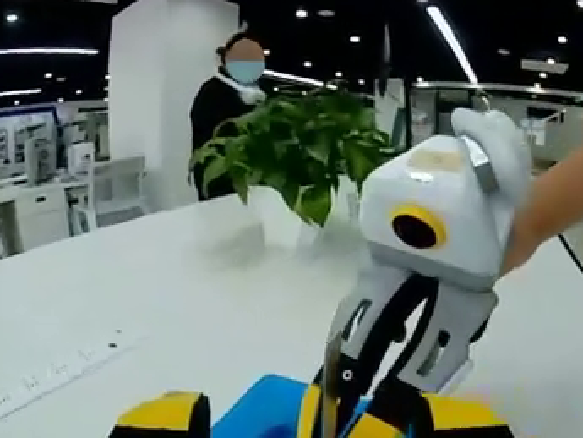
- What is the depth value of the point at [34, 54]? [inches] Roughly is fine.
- 145 in
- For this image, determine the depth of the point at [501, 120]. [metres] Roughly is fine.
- 0.14 m
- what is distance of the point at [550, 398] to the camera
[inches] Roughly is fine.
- 10 in
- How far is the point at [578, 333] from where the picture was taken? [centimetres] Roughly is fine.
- 33 cm
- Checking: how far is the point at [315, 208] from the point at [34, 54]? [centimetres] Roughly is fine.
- 531 cm
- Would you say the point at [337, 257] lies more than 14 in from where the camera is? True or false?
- true
